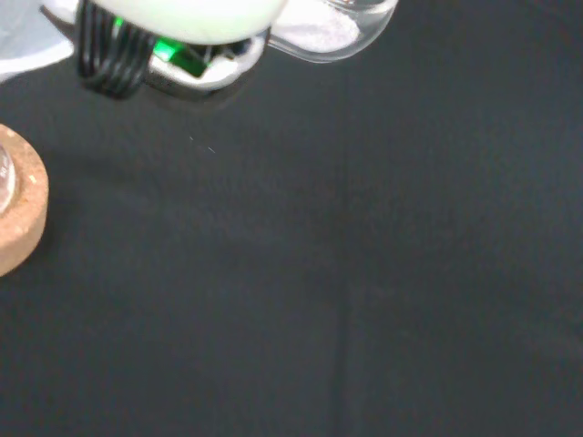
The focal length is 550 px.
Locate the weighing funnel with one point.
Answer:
(322, 34)

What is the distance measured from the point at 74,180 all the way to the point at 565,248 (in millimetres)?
381

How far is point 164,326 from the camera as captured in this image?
0.292 meters

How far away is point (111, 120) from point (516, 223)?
31.9 cm

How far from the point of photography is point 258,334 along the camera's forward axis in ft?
1.022

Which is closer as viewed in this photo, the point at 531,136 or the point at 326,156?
the point at 326,156

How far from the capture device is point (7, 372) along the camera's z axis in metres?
0.252

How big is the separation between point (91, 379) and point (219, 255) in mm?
97

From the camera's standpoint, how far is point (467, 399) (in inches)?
13.72

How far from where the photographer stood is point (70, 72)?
34.5 cm

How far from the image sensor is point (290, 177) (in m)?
0.379

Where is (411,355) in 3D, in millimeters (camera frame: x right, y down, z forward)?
(73, 85, 348)

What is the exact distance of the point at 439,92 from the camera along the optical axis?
1.647 feet

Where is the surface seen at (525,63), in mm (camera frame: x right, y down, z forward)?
(244, -165, 593)

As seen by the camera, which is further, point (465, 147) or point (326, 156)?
point (465, 147)

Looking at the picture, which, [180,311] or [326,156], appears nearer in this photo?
[180,311]

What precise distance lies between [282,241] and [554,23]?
516mm

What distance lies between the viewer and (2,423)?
0.241 m

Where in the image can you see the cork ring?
(15, 210)
